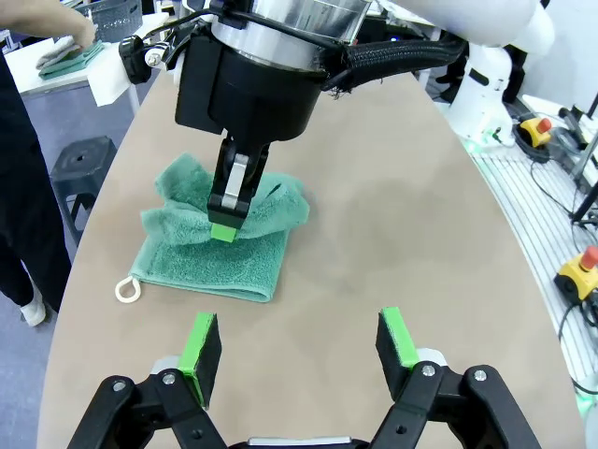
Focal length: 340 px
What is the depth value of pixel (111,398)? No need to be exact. Approx. 8 cm
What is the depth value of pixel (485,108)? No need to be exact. Approx. 72 cm
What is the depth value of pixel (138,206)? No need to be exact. Approx. 42 cm
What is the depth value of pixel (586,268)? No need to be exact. Approx. 47 cm
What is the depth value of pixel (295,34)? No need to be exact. Approx. 16 cm
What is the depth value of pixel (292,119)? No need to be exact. Approx. 20 cm
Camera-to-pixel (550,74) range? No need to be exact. Approx. 204 cm
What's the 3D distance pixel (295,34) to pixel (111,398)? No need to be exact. Approx. 18 cm
